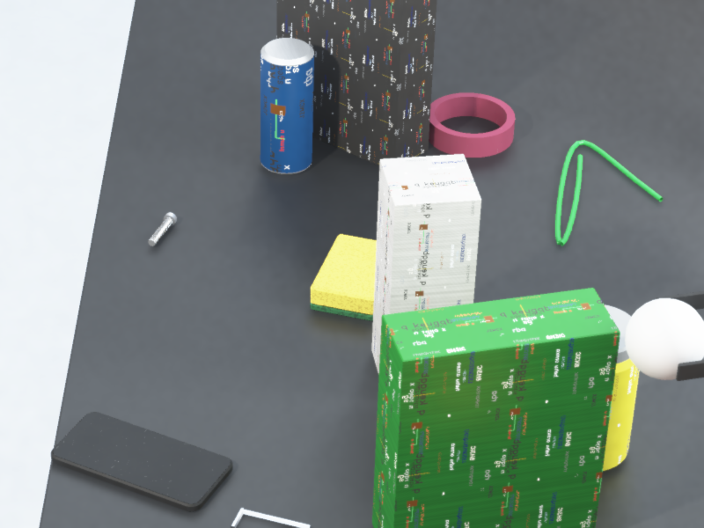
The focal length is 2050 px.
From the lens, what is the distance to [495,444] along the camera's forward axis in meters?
1.566

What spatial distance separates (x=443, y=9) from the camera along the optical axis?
2398 millimetres

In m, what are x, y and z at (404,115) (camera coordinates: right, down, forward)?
(0.053, -0.150, 2.072)

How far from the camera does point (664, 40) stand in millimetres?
2350

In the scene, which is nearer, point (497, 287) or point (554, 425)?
point (554, 425)

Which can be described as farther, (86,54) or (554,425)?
(86,54)

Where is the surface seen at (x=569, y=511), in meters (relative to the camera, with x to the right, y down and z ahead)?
(0.173, 0.196, 1.627)

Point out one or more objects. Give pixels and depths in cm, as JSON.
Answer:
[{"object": "bolt", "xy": [163, 228], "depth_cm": 198.9}, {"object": "phone", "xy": [143, 461], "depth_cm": 170.5}]

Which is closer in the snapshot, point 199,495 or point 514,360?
point 514,360

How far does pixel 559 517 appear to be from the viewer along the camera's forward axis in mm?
1628

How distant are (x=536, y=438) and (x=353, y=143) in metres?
0.620

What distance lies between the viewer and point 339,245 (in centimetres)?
194.5

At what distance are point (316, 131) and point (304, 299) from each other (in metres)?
0.288

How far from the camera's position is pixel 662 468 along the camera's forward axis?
5.675ft

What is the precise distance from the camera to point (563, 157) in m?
2.134

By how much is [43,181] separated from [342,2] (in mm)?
1528

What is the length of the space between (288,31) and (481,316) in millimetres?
647

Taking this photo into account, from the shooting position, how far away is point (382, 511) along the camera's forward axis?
5.315ft
